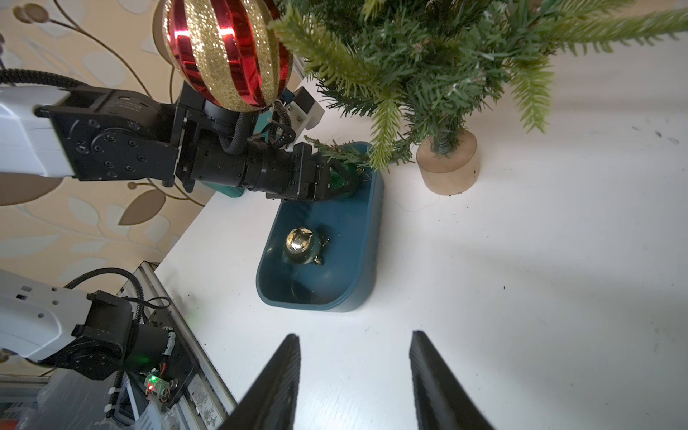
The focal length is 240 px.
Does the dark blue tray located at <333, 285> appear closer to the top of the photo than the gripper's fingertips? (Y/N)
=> Y.
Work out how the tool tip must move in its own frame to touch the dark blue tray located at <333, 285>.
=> You'd move 2.6 centimeters left, 16.1 centimeters down and 20.7 centimeters forward.
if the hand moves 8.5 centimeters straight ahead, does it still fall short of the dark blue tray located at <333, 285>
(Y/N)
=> Y
